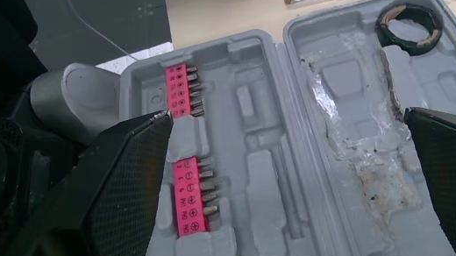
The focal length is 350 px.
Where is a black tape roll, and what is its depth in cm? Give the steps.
Position in the image: (421, 15)
Edge pixels: (378, 18), (439, 37)
Span in pixels = sqrt((439 - 378)^2 + (37 - 18)^2) = 64 px
Real span: about 4.4 cm
Depth = focal length * real span / span in pixels = 350 * 4.4 / 64 = 24.1 cm
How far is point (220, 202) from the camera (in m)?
0.209
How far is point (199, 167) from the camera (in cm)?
22.0
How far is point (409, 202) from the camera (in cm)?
19.1
